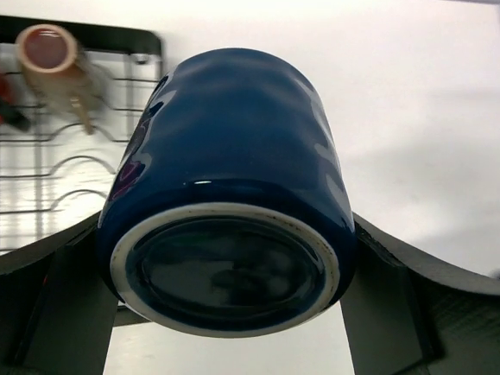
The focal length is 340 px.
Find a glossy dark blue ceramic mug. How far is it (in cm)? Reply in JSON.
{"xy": [225, 237], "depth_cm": 9.3}
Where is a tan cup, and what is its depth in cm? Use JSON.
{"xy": [56, 68], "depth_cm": 27.1}
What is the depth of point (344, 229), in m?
0.10
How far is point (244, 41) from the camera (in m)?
0.45
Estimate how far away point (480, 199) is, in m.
0.55
